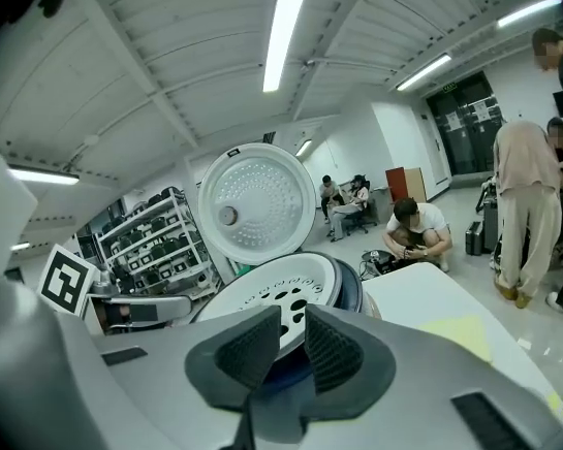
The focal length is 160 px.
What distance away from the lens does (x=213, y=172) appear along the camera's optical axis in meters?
0.333

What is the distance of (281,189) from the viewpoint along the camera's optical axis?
331mm

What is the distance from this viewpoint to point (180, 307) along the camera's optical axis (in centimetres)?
16.6

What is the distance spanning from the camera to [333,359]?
0.067 metres

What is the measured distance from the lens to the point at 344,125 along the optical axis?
121.56 inches

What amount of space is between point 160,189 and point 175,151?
2.922 feet

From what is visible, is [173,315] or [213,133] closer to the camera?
[173,315]

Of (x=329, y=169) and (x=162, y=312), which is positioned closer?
(x=162, y=312)

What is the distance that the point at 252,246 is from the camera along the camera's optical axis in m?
0.350

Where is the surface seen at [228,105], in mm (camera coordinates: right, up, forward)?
(-882, 1929, 2132)

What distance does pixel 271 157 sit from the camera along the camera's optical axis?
319mm

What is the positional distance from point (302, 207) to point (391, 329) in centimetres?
28.5

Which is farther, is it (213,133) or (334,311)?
(213,133)

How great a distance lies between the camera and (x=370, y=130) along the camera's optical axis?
253.7cm

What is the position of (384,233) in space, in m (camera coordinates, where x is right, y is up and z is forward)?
(1.084, -0.091, 1.440)

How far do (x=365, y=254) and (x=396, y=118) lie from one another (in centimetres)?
293.5

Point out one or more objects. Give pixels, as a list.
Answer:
- white perforated steamer tray [277,281]

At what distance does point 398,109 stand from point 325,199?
8.667 feet
